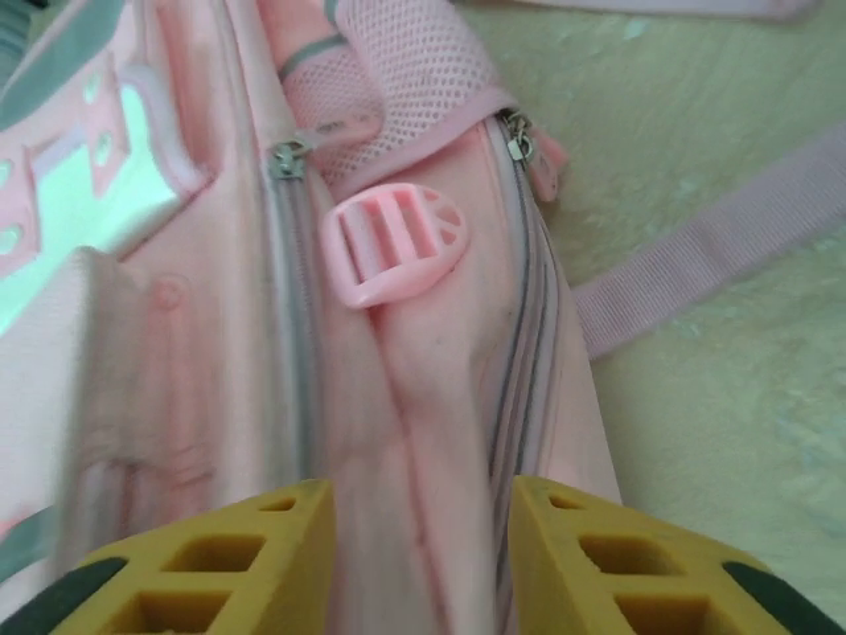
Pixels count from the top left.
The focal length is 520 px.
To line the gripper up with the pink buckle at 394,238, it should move 9mm left and 33mm up.
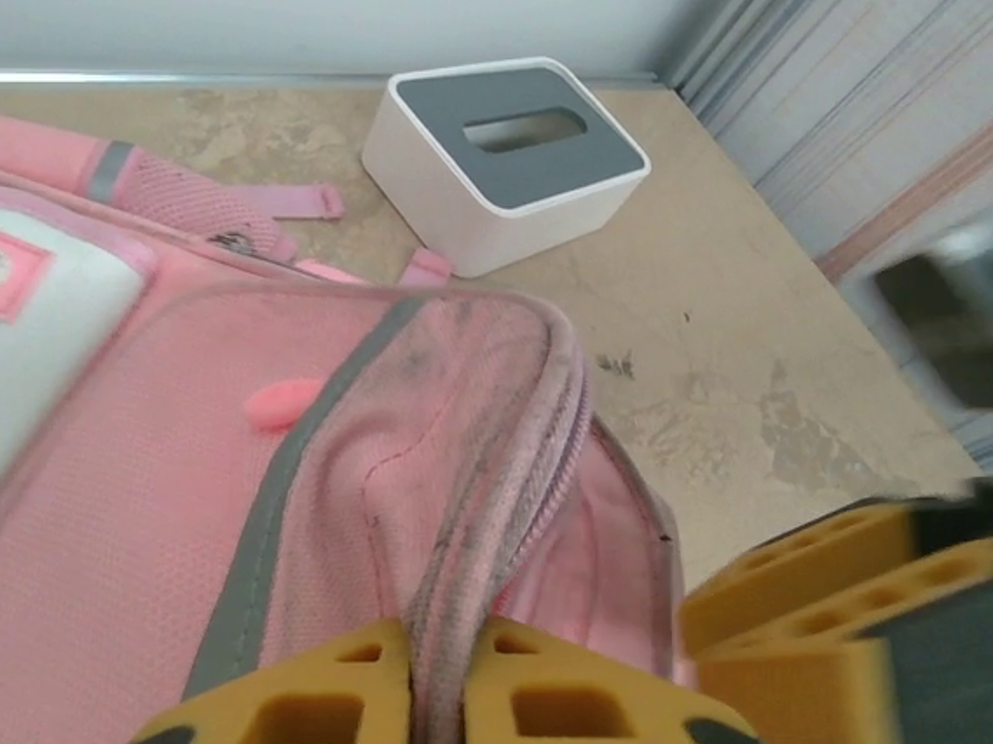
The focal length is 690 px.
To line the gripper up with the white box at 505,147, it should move 42mm right and 22mm up.
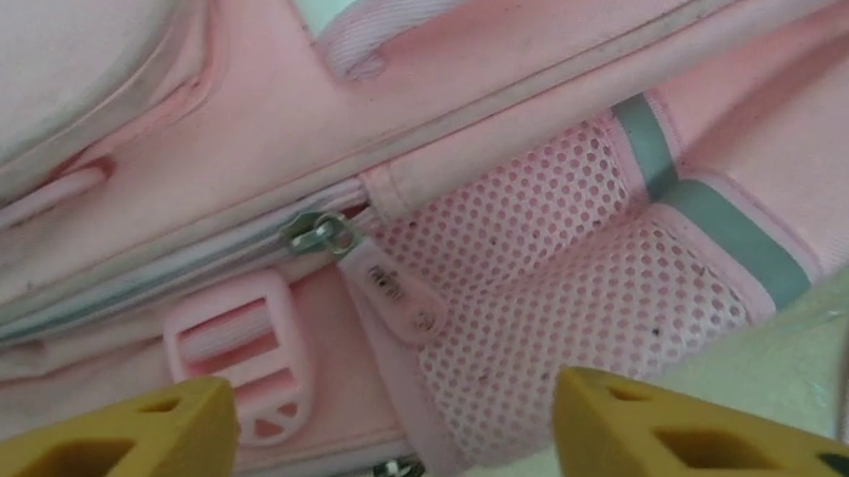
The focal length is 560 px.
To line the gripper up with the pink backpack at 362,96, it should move 8mm left and 36mm up.
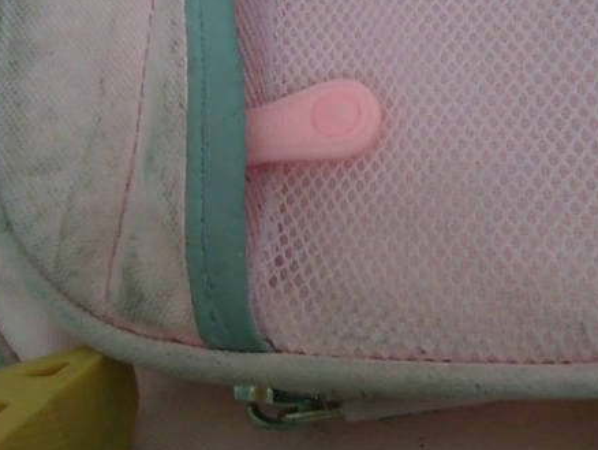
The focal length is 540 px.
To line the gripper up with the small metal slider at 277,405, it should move 18mm left and 7mm down.
